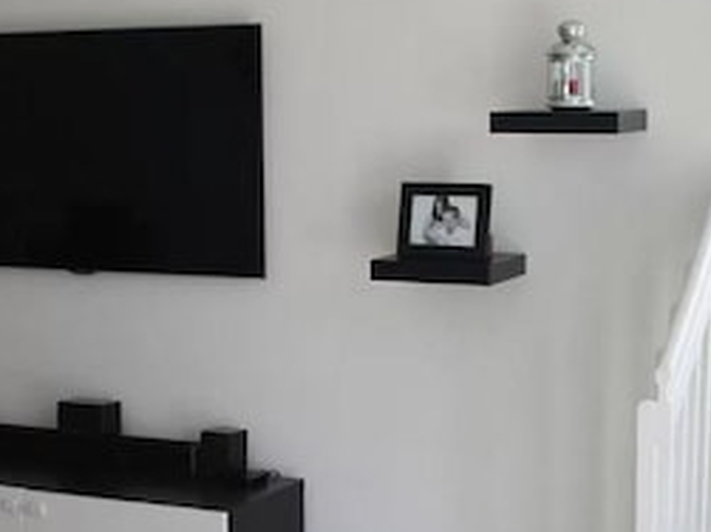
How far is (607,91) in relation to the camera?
3.63 metres

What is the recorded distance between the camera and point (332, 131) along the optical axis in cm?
392

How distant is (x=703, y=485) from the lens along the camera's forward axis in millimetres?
3527

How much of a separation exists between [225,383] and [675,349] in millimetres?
1426

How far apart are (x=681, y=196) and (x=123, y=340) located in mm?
1609

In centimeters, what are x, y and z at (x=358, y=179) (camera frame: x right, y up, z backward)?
(1, 22, -391)

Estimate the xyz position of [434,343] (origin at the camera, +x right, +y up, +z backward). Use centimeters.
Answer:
(20, -20, -385)

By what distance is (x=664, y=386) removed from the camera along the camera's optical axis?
122 inches

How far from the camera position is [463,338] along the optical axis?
382 centimetres

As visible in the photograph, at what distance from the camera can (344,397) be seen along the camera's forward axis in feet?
13.0

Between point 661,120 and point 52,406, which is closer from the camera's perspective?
point 661,120

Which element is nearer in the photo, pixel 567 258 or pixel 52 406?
pixel 567 258

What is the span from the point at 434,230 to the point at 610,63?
569 mm

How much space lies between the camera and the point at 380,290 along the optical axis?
154 inches

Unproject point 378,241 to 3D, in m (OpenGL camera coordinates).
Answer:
(0.06, 0.06, -3.90)

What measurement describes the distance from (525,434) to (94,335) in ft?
4.23

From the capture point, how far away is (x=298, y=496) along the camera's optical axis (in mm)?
3994

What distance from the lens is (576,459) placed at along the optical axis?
3724 mm

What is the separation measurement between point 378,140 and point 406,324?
0.47 metres

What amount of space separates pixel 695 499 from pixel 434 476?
715 mm
